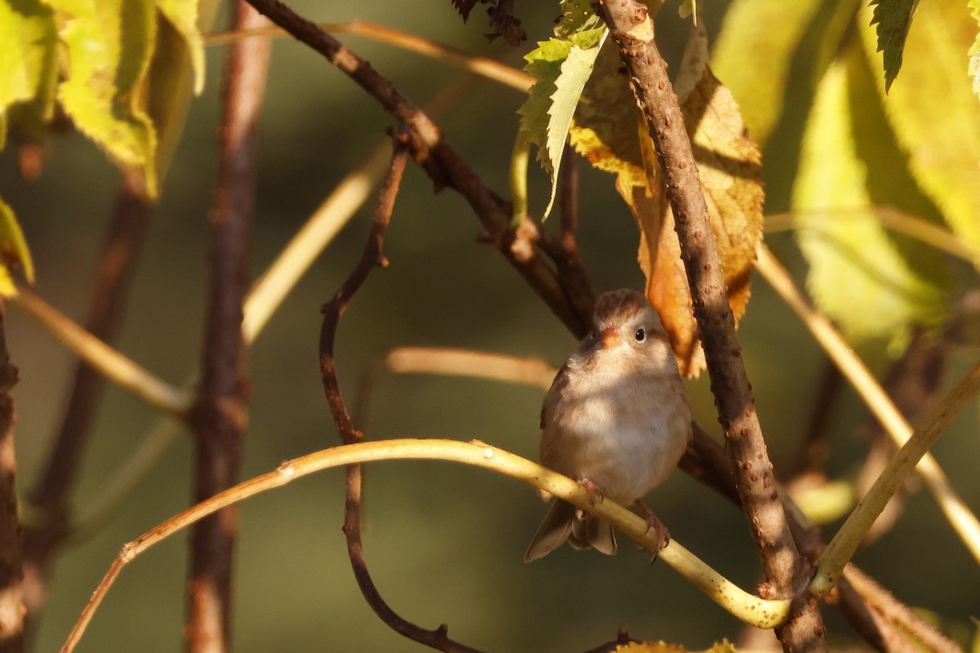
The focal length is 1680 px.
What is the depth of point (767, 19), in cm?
59.0
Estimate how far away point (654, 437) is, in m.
0.763
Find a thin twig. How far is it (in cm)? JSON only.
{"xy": [256, 313], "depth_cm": 71.7}
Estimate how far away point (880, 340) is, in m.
0.616
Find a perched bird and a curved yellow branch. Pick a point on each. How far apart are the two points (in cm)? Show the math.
Perched bird: at (612, 421), depth ≈ 78.2 cm
Curved yellow branch: at (403, 44), depth ≈ 62.2 cm
Offset in the image plane ≈ 17.3 cm
Depth offset = 78.2 − 62.2 = 16.0 cm
Distance = √(offset in the image plane² + depth offset²) = √(17.3² + 16.0²) = 23.6 cm
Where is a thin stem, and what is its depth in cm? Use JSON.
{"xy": [89, 381], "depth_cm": 85.1}
